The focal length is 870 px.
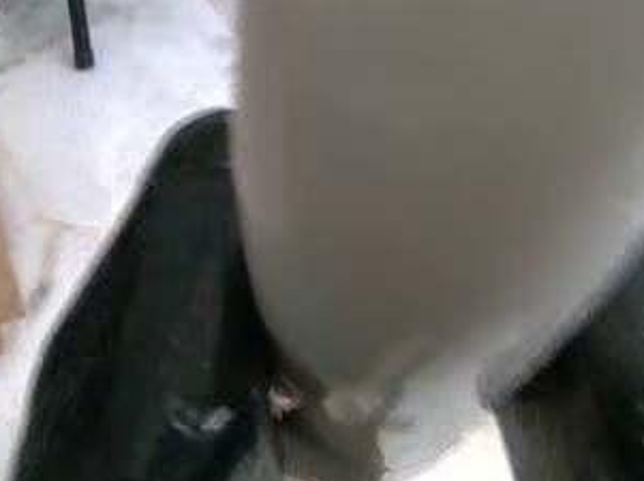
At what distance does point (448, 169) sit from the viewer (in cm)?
6.7

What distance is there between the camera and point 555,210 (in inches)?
2.68

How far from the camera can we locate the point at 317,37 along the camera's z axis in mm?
64

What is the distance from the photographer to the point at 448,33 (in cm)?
5.9

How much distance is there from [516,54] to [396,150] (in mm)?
13

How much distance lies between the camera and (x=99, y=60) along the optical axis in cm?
96.8

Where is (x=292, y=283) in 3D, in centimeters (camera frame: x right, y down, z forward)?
(-0.2, 0.3, 7.0)

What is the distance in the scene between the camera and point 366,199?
7.2 centimetres

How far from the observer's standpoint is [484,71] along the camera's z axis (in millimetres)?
60

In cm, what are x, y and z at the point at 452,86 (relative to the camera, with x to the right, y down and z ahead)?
(0.9, -1.1, 6.1)

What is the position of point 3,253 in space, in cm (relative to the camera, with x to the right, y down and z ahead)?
(-31.0, 1.4, 82.1)

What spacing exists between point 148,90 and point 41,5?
0.646 ft

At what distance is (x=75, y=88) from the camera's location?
37.36 inches

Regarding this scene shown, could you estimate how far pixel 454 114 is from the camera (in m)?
0.063
